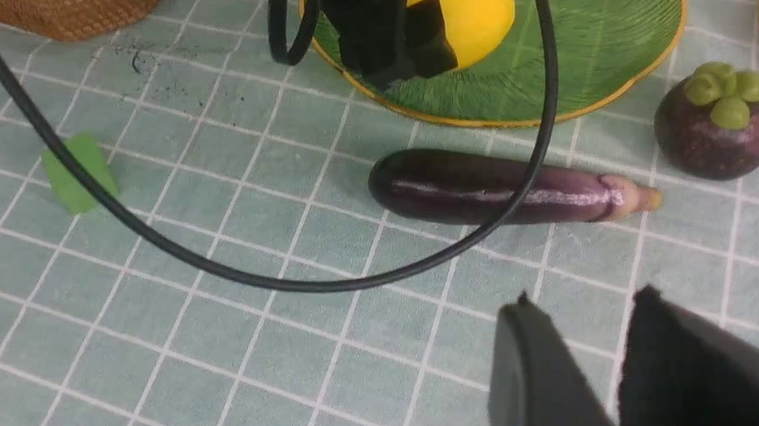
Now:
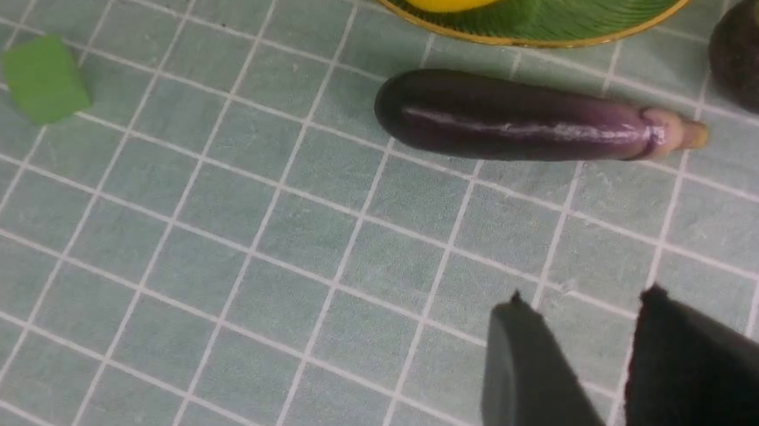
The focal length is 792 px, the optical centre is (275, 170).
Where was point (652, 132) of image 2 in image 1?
[611, 195]
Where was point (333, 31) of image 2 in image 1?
[330, 125]
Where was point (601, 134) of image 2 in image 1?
[566, 196]
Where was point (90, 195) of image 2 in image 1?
[118, 272]
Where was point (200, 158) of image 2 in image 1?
[216, 236]
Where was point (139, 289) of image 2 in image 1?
[164, 352]
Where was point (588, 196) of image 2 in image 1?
[562, 254]
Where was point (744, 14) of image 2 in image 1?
[677, 93]
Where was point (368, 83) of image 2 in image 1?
[361, 167]
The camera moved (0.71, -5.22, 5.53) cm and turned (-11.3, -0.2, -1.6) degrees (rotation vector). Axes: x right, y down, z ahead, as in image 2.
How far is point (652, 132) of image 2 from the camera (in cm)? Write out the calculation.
In image 1: (611, 195)
Lens distortion: small
Without the rotation = (611, 195) rotated by (11.3, 0.2, 1.6) degrees = (620, 47)
Shift in y = 47 - 132 = -85 px
Pixels from centre = 47 - 170 = -123 px
Depth = (focal length * move down - pixels from centre * move ahead) / shift = (792 * (-5.22) - (-123) * 5.53) / (-85) = (-4134.24 - (-680.19)) / (-85) = -3454.05 / (-85) = 40.6 cm
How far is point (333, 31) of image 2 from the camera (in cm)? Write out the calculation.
In image 1: (330, 125)
Lens distortion: small
Without the rotation = (330, 125) rotated by (11.3, 0.2, 1.6) degrees = (338, -34)
Shift in y = -34 - 31 = -65 px
Pixels from centre = -34 - 170 = -204 px
Depth = (focal length * move down - pixels from centre * move ahead) / shift = (792 * (-5.22) - (-204) * 5.53) / (-65) = (-4134.24 - (-1128.12)) / (-65) = -3006.12 / (-65) = 46.2 cm
